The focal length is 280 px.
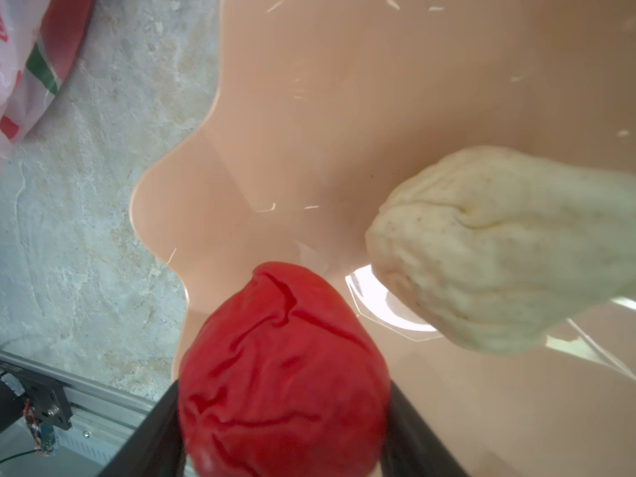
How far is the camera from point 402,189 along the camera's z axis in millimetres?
108

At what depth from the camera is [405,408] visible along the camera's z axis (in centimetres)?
7.3

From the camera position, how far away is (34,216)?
238mm

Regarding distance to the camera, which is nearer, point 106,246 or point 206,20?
point 206,20

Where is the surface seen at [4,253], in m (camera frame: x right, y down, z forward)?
(-0.347, 0.015, 0.271)

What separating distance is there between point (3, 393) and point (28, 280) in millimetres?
182

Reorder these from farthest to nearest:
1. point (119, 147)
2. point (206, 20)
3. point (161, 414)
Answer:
point (119, 147) → point (206, 20) → point (161, 414)

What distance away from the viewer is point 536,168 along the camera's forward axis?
0.081 m

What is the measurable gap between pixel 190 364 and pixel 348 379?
4.1cm

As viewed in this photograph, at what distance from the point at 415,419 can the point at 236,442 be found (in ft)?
0.136

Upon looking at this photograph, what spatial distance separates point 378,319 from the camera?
0.170 meters

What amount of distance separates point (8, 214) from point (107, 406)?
22.4 centimetres

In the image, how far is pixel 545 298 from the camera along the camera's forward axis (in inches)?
3.35

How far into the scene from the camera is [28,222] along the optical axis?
0.243 meters

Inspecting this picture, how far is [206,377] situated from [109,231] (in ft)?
0.695

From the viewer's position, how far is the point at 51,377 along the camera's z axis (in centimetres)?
32.5

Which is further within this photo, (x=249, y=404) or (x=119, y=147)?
(x=119, y=147)

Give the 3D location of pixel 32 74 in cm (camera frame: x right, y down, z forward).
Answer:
(-17.6, -9.6, 15.2)

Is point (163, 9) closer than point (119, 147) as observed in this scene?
Yes

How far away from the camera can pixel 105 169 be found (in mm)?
198

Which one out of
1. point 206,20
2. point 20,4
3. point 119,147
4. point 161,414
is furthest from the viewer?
point 119,147

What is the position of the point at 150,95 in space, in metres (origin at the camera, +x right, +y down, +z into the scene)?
(-0.109, -0.087, 0.170)

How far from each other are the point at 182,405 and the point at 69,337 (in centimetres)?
33.0
